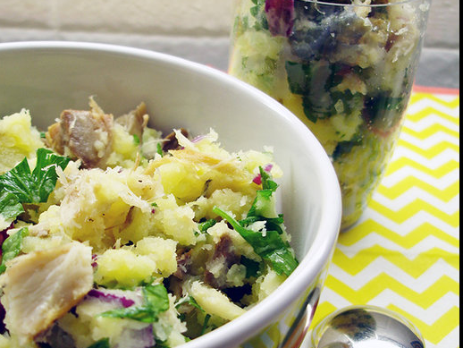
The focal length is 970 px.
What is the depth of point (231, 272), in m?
0.28
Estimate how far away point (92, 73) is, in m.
0.34
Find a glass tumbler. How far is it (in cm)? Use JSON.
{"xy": [333, 67], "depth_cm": 33.3}
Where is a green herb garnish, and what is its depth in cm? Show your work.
Pixel: (269, 231)
Endpoints: (260, 167), (286, 275)
Span in the image = sqrt((286 - 260)^2 + (275 - 167)^2) = 111 px
Physical span ≈ 3.2 cm
Distance from the camera = focal length * physical span / span in the image = 970 * 3.2 / 111 = 28.0 cm
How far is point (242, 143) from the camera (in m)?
0.32
